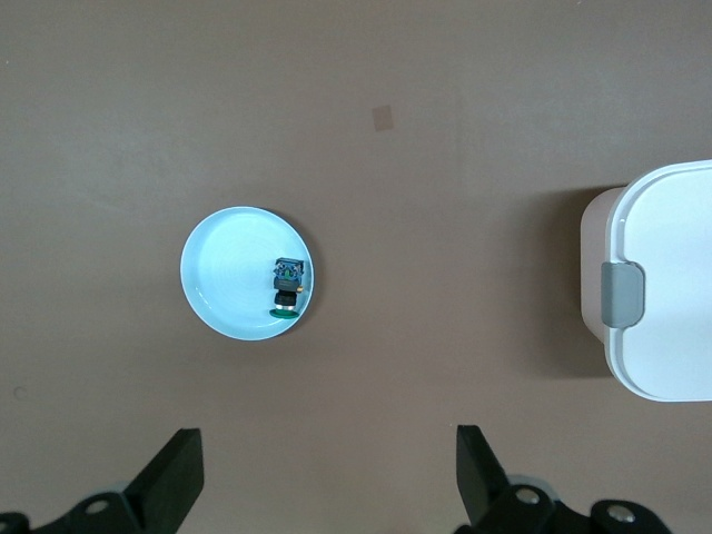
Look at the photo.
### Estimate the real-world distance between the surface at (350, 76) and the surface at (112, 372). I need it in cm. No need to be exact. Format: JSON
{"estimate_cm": 55}

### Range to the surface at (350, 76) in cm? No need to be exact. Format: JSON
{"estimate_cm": 55}

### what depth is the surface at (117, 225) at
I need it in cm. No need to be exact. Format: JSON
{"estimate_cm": 61}

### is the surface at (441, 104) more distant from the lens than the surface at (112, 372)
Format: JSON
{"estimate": false}

